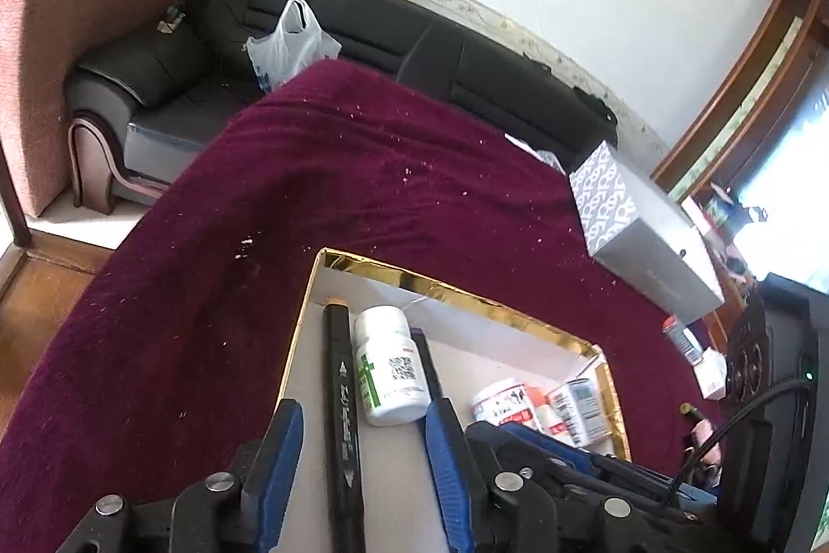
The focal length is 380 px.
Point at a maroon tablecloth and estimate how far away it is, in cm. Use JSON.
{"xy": [360, 176], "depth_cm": 32.2}
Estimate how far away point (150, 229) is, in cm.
20.2
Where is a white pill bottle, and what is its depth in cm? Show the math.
Pixel: (390, 367)
Endpoints: (375, 306), (401, 425)
Size in the image = √((401 − 375)² + (425 − 306)²) = 122 px
Physical size ≈ 6.3 cm
Depth = focal length × physical size / size in the image = 380 × 6.3 / 122 = 19.6 cm
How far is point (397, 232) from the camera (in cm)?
29.8
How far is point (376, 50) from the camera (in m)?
1.086
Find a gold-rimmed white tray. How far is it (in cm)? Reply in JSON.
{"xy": [458, 293], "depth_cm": 22.3}
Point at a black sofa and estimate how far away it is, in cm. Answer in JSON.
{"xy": [360, 35], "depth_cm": 104.9}
